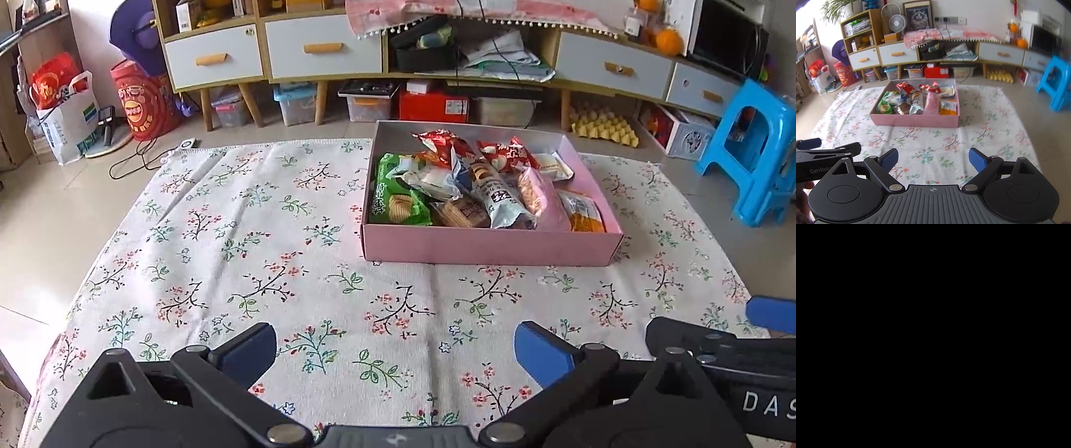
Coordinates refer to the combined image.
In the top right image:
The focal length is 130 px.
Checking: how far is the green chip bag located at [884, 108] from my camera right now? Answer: ~35.2cm
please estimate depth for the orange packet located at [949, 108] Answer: ~34.0cm
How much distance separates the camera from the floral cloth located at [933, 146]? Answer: ~29.9cm
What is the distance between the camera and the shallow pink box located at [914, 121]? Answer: ~33.1cm
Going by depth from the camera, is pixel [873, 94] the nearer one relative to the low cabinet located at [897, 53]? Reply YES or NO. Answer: YES
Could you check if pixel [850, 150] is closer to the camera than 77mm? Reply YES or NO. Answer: NO
